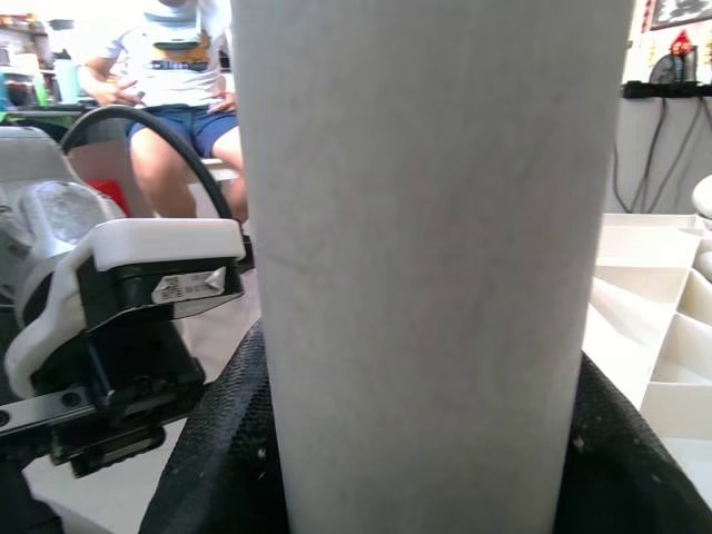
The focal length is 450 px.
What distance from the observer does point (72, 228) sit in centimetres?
18.9

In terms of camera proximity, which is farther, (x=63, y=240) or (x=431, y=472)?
(x=63, y=240)

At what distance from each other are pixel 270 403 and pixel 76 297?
0.353 ft

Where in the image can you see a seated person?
[179,89]

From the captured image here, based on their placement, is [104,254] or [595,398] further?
[104,254]

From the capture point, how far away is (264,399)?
0.203ft

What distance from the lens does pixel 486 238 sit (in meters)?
0.054

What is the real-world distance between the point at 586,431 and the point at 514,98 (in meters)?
0.045

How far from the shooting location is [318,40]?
5.5cm

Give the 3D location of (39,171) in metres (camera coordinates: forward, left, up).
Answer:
(0.210, 0.148, 0.042)

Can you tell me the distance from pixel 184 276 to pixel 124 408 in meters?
0.057

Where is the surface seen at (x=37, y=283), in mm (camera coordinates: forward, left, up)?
(169, 120, -8)

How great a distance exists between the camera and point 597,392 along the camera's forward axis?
6.5 centimetres

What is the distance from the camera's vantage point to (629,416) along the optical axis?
6.2 centimetres

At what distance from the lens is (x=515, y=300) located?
0.056m

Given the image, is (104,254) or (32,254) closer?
(104,254)

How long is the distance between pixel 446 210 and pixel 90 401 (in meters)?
0.156

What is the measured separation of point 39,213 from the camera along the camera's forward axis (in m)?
0.188
